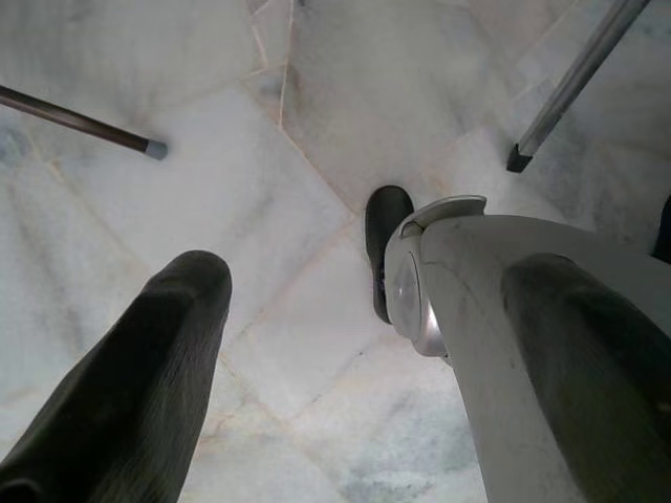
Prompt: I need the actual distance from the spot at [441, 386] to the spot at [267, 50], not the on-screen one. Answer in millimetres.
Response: 529 mm

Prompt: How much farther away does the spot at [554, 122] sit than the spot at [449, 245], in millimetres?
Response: 299 mm

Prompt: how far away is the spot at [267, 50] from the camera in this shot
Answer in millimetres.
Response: 584 mm

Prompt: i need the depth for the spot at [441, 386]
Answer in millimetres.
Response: 616 mm

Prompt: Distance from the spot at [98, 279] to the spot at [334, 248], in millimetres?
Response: 346 mm

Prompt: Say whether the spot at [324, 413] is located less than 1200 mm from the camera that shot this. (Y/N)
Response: Y

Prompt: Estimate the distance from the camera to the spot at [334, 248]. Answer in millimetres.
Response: 606 mm

